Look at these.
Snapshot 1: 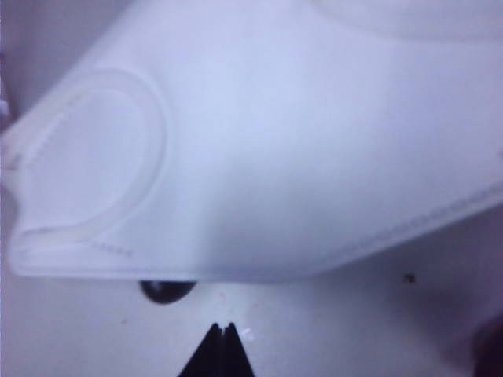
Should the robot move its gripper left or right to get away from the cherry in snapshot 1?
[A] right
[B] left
A
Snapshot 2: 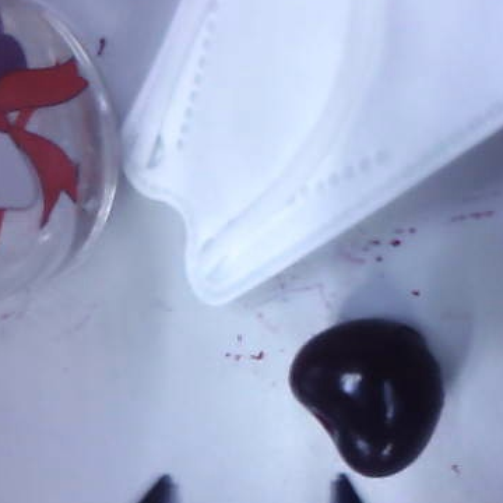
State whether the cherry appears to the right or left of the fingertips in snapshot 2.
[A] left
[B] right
B
